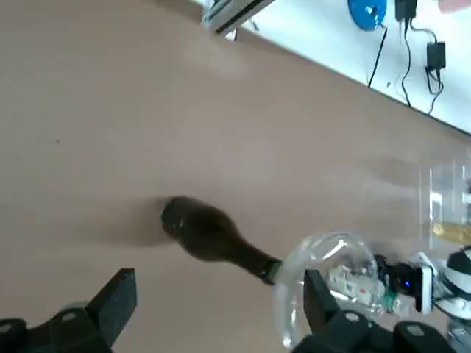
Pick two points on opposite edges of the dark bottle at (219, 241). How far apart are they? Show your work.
True size ≈ 6.3 cm
Edge pixels: (211, 260), (230, 218)
Apparent size = √((230 - 211)² + (260 - 218)²) = 46 px
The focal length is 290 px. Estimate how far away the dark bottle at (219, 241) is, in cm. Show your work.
Distance from the camera = focal length × true size / apparent size = 290 × 6.3 / 46 = 39.7 cm
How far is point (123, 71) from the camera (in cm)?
47.4
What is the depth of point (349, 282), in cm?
26.3
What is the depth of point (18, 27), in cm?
40.2
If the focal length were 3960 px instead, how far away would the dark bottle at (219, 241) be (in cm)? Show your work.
Distance from the camera = focal length × true size / apparent size = 3960 × 6.3 / 46 = 542.3 cm
